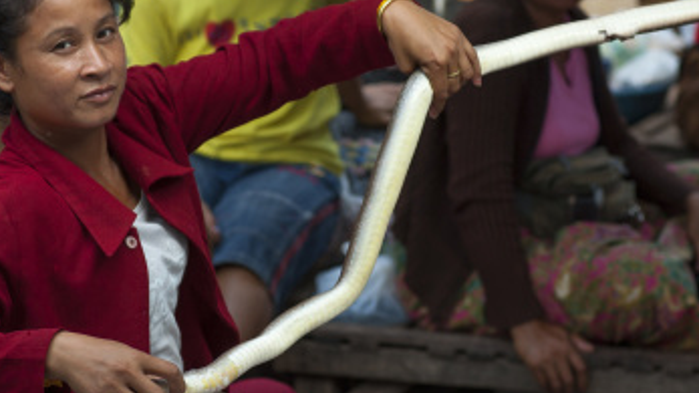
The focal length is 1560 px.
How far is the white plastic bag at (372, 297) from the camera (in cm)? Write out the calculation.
Endpoints: (315, 290), (397, 290)
Actual size: about 23.1 cm
Size in pixels = 397 - 315 = 82 px
Depth = focal length * actual size / size in pixels = 1560 * 23.1 / 82 = 439.5 cm
